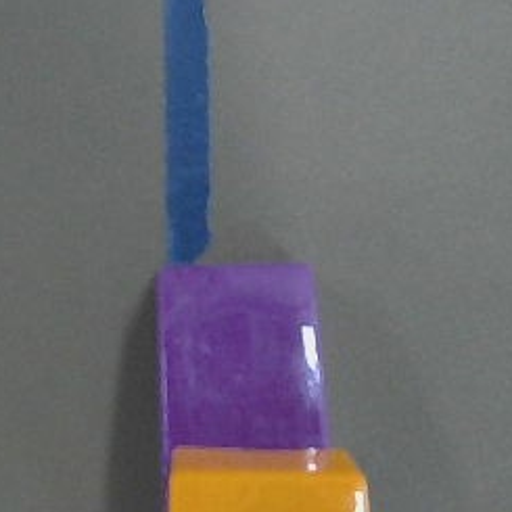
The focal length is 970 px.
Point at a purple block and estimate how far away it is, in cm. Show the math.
Position in the image: (241, 366)
Edge pixels: (162, 367), (320, 360)
Size in pixels = sqrt((320 - 162)**2 + (367 - 360)**2) = 158 px
Actual size ~ 3.1 cm
Depth = focal length * actual size / size in pixels = 970 * 3.1 / 158 = 19.0 cm
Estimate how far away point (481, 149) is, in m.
0.215
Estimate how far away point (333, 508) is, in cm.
14.7
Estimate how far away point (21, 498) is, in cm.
20.4
